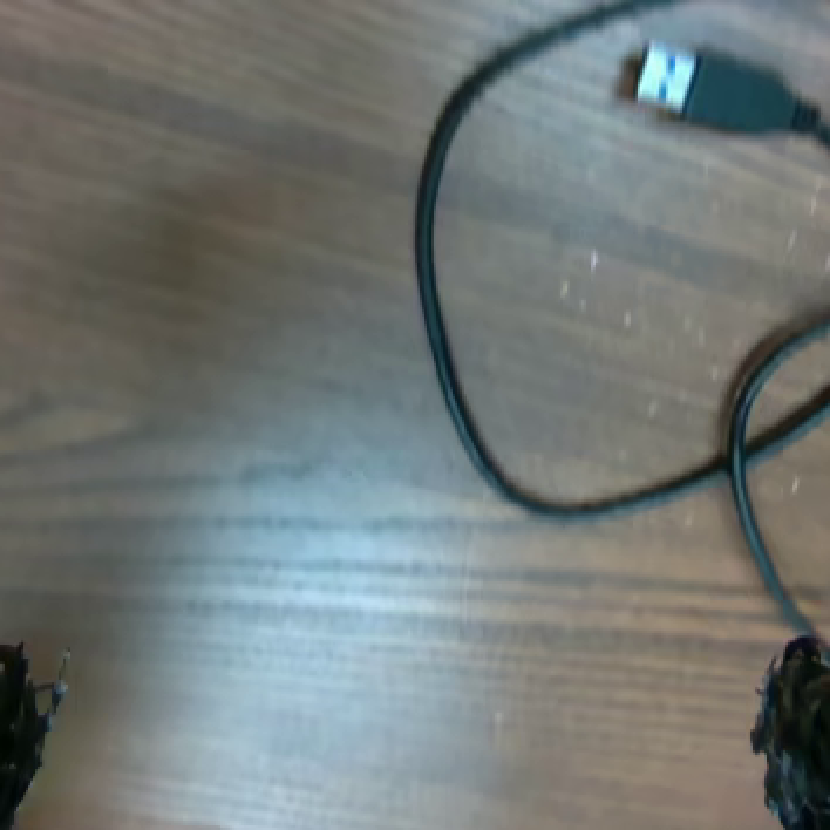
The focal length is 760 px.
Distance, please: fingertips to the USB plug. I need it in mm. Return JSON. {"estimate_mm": 158}
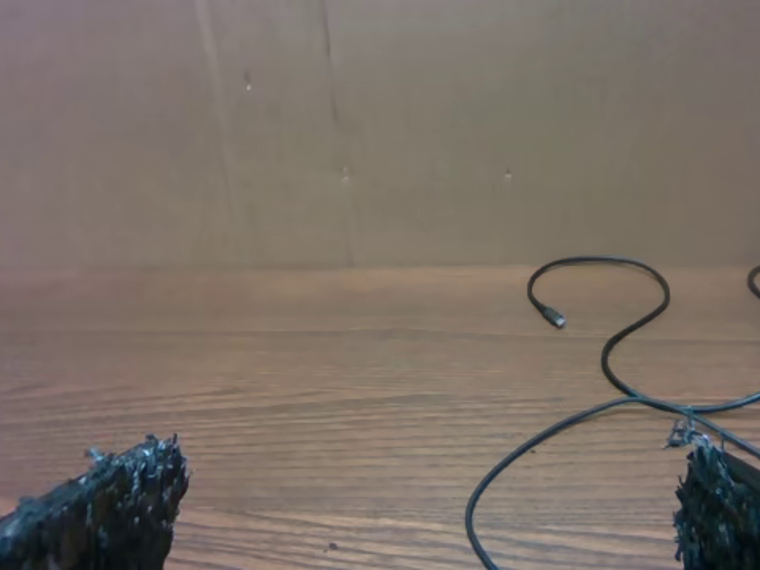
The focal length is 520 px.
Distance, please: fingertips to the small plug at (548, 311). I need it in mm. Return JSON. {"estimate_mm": 438}
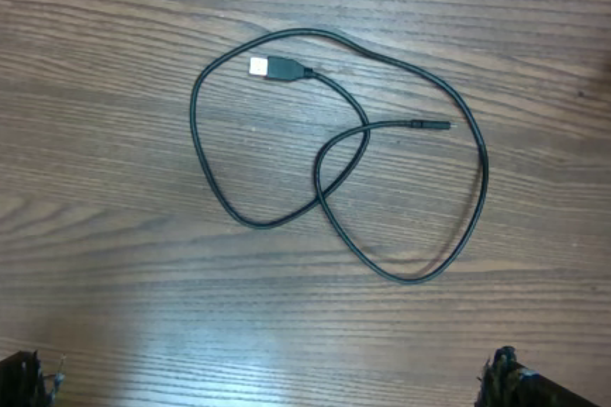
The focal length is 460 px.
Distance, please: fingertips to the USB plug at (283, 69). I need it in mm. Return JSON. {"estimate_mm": 288}
